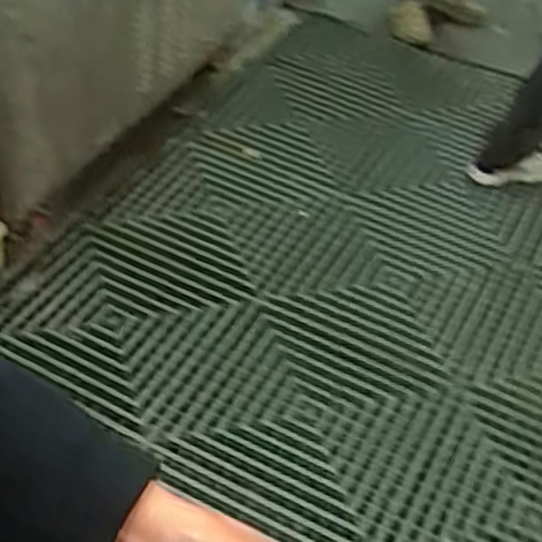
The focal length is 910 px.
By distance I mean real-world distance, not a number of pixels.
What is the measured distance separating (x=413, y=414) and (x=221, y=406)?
0.431 m

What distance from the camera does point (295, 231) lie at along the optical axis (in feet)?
7.640

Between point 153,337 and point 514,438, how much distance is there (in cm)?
84.4

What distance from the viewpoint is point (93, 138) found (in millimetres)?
2074

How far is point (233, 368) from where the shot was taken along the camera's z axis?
2069mm

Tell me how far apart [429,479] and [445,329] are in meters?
0.420

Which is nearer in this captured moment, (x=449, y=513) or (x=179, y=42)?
(x=449, y=513)

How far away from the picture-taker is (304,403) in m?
2.030

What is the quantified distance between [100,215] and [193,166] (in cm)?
28.4

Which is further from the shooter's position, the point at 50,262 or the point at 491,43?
the point at 491,43

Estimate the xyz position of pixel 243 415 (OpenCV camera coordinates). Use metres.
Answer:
(-0.061, 0.321, 2.002)

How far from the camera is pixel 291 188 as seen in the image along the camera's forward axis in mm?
2426

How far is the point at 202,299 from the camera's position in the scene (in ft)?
7.077

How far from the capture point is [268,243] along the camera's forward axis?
2312mm

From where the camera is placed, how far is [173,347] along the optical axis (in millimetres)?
2074

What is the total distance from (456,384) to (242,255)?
60.2 centimetres

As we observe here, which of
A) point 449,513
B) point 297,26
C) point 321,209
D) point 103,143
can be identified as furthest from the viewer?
point 297,26

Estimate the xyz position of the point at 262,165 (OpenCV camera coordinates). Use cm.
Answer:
(-2.4, -27.6, 243.6)

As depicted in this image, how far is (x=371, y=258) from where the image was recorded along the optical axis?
2.322 m

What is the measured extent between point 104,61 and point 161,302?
21.70 inches

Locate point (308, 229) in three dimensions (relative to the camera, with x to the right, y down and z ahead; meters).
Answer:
(0.092, -0.102, 2.326)

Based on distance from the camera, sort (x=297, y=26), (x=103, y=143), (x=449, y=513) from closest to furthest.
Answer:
(x=449, y=513) → (x=103, y=143) → (x=297, y=26)

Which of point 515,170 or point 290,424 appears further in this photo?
point 515,170
